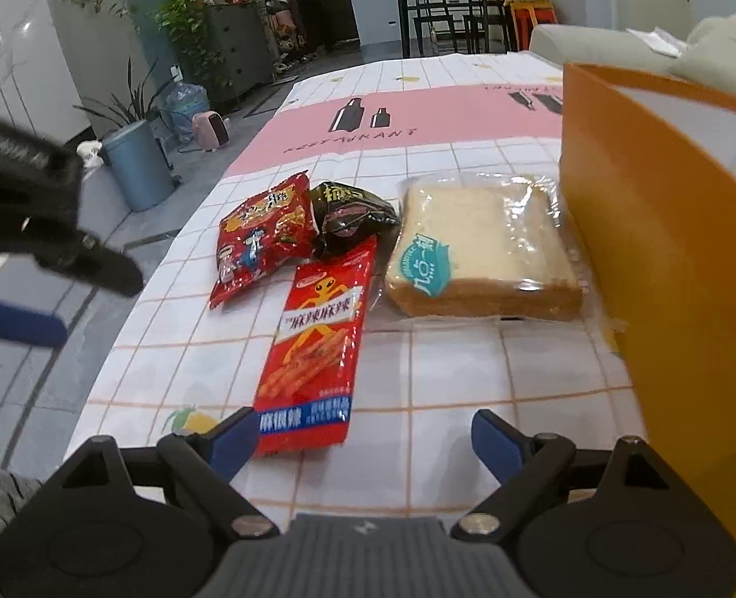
Seen from the camera, point column 365, row 88 lies further off than the long red spicy-strip packet at column 316, row 350 by about 468 mm.
From the camera's viewpoint, the farther of point column 537, row 81 and point column 630, row 174 is point column 537, row 81.
The camera sees point column 465, row 18 at a depth of 2860 mm.
Of point column 343, row 377 and point column 501, row 205, the one in front from the camera's view is point column 343, row 377.
The Euclidean distance from the long red spicy-strip packet at column 316, row 350 to point column 170, row 75 measures 2836 mm.
The distance between the lens and point column 170, row 75 is 2104 mm.
The estimated distance from point column 501, row 205 to point column 343, row 377 is 148 mm.
A straight line from point column 465, row 18 to point column 365, row 88 would be 3296 mm long.
